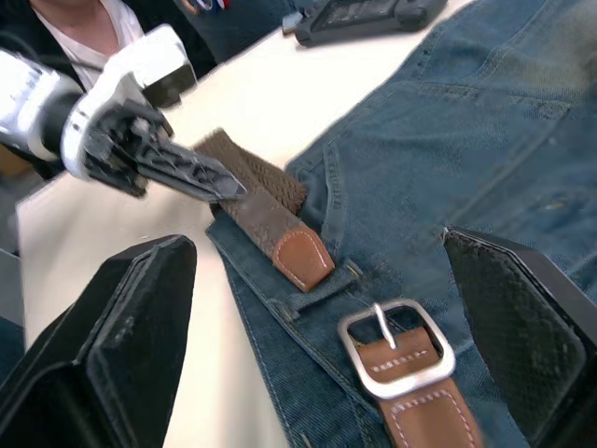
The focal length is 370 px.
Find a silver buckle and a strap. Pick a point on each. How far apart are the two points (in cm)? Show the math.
Silver buckle: at (386, 391), depth: about 14.2 cm
Strap: at (266, 212), depth: about 23.8 cm
Gap across the image: about 9.1 cm
Depth gap = 23.8 - 14.2 = 9.6 cm
Total distance = sqrt(gap across the image^2 + depth gap^2) = sqrt(9.1^2 + 9.6^2) = 13.2 cm
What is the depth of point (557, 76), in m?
0.27
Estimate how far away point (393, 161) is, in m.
0.28
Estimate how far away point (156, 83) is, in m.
0.26
